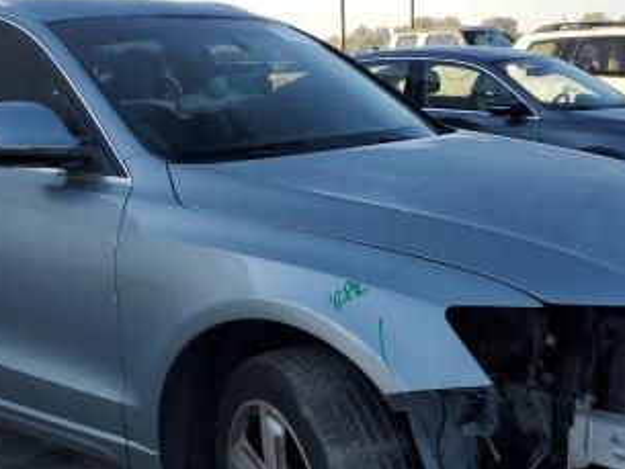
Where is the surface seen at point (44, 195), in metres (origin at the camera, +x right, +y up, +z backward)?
(-0.87, 0.13, -3.48)

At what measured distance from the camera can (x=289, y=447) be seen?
296cm

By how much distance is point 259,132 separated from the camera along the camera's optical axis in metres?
3.62

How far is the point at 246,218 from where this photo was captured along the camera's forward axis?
3.03 metres

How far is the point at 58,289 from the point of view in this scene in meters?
3.41

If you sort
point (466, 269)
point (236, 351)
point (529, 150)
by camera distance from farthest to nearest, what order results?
point (529, 150) → point (236, 351) → point (466, 269)

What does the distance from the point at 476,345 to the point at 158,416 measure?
3.39 feet

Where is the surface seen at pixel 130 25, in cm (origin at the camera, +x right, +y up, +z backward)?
(-65, 74, -391)

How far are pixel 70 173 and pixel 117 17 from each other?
31.7 inches

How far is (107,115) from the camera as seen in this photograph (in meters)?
3.40

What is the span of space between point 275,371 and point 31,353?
3.55ft

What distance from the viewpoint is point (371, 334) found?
2.65 m

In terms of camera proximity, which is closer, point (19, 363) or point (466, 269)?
point (466, 269)

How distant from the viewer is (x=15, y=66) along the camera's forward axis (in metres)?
3.73

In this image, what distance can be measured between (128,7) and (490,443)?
2232 millimetres

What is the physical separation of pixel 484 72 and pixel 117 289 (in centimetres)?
639

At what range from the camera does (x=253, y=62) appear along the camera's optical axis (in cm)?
399

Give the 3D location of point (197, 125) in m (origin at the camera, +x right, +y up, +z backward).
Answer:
(-0.37, 0.35, -3.53)

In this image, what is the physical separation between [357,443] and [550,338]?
55 cm

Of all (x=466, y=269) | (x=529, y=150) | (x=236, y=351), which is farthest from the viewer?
(x=529, y=150)

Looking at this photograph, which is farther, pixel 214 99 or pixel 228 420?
pixel 214 99

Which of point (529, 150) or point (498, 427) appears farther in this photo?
point (529, 150)

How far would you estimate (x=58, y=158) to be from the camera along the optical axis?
3299mm
